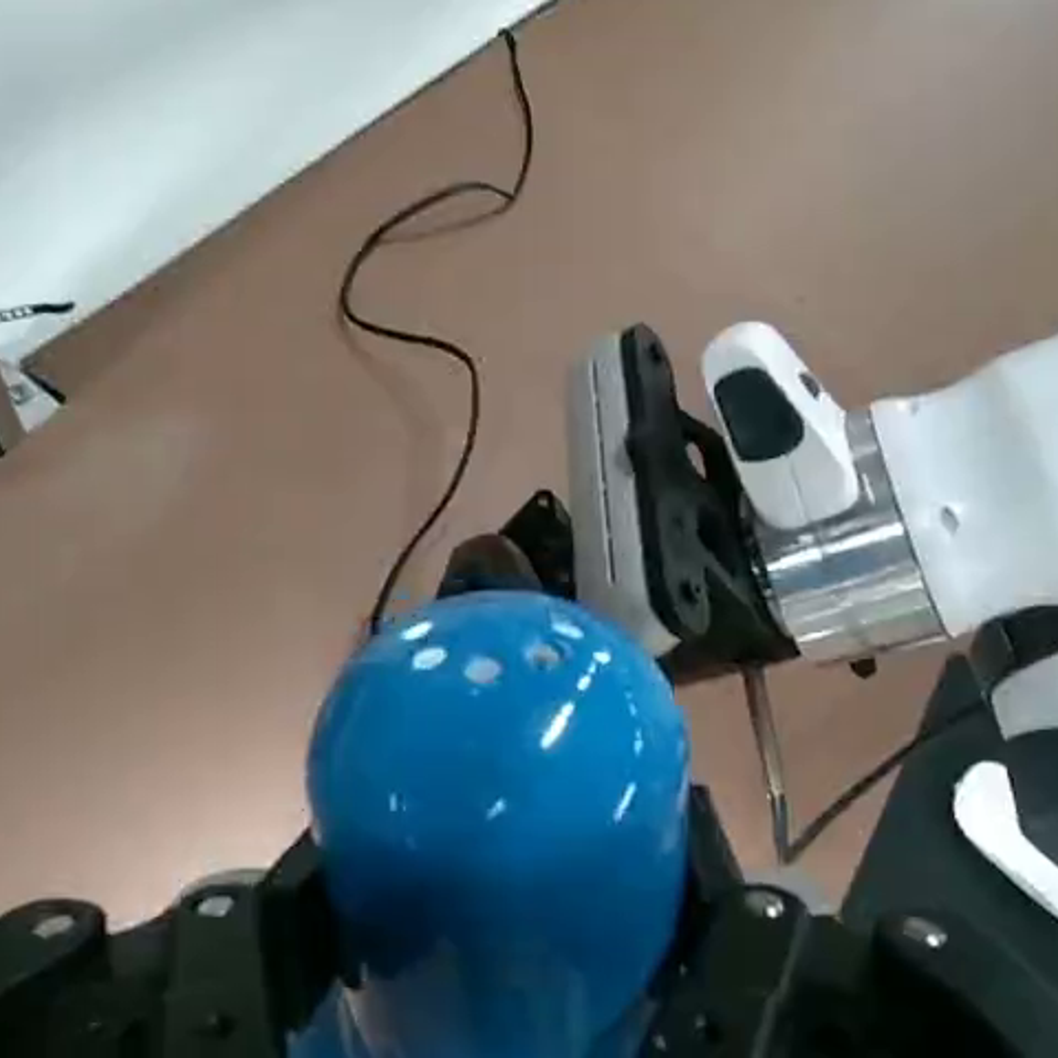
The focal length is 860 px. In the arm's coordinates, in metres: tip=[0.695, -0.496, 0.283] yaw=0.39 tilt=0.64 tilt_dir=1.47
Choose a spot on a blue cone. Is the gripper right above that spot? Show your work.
Blue cone: pixel (501, 776)
Where the gripper would land: (527, 818)
Error right in the picture ~ -0.018 m
Error up in the picture ~ -0.001 m
Picture right, in the arm's axes = (cos(yaw), sin(yaw)) = (cos(0.39), sin(0.39)) = (0.925, 0.380)
Picture up, in the arm's axes = (-sin(yaw), cos(yaw)) = (-0.380, 0.925)
Move = error right * picture right + error up * picture up = -0.018 * (0.925, 0.380) + (-0.001) * (-0.380, 0.925) = (-0.016, -0.008) m
New position = tip + move = (0.695, -0.496) + (-0.016, -0.008) = (0.679, -0.504) m
Distance to move = sqrt((-0.016)**2 + (-0.008)**2) = 0.018 m
Lined up (within 0.02 m)? 0.018 < 0.02, so yes
